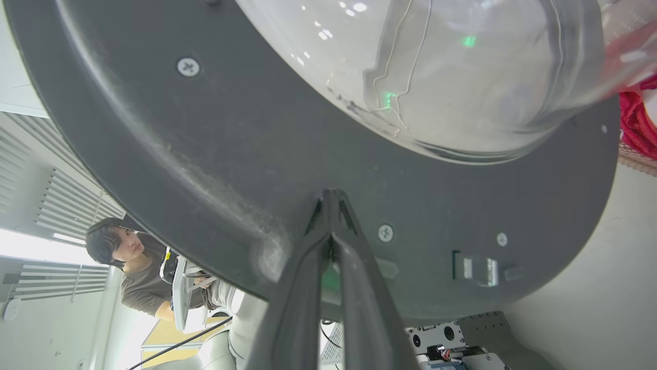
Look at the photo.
point (577, 329) distance from lens: 41.2 cm
